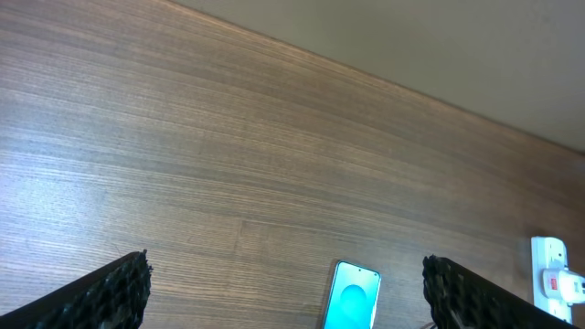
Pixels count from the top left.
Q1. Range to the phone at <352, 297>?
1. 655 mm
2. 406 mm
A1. 2. 406 mm

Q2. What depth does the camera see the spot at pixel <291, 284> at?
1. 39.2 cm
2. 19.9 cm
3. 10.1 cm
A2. 1. 39.2 cm

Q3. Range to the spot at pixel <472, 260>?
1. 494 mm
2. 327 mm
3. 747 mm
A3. 1. 494 mm

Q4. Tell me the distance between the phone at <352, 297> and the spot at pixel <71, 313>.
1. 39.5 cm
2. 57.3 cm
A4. 1. 39.5 cm

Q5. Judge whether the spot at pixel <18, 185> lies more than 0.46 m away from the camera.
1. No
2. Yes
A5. 1. No

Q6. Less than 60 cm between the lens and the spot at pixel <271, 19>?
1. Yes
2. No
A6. 1. Yes

